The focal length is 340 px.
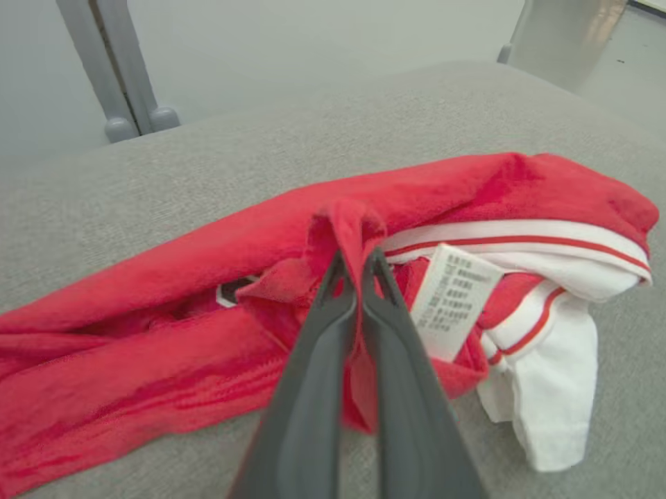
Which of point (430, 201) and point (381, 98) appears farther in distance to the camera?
point (381, 98)

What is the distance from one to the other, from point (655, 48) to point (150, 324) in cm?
352.3

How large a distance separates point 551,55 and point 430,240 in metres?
2.784

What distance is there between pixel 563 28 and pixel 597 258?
3452 mm

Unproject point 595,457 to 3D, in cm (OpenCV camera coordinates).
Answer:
(13.2, 10.6, 16.2)

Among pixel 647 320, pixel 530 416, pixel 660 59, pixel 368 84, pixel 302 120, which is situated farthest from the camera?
pixel 660 59

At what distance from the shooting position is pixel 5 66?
416mm

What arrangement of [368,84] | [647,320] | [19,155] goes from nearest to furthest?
[647,320] → [368,84] → [19,155]

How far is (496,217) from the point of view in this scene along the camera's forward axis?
0.552 feet

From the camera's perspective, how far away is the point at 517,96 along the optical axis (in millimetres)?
427

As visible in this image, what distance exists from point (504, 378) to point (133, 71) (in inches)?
24.05

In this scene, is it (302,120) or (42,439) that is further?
(302,120)

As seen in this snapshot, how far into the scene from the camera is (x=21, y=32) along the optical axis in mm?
402

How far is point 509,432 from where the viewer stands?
16.4cm

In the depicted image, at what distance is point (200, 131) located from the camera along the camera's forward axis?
303 mm

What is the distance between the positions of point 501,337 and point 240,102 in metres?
0.627

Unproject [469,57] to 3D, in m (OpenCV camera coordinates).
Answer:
(0.388, -0.547, 0.915)

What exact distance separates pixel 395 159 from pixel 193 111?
0.455 meters

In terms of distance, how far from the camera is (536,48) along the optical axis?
7.352ft

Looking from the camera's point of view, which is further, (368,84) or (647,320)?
(368,84)

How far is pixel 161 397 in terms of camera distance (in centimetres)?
15.8

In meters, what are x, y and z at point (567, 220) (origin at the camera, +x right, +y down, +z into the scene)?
(0.115, -0.015, 0.158)

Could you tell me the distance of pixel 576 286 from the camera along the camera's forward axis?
6.13 inches
